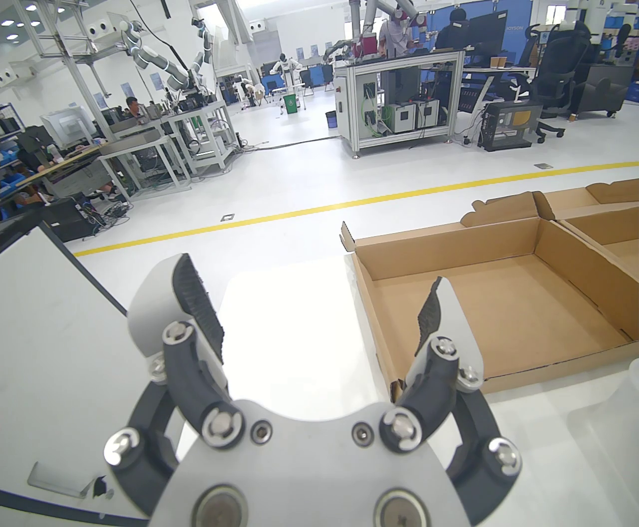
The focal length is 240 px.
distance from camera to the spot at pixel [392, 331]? approx. 0.33 meters
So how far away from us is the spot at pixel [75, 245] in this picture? approx. 2.40 meters
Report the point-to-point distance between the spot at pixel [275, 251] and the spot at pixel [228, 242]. approx. 0.47 meters
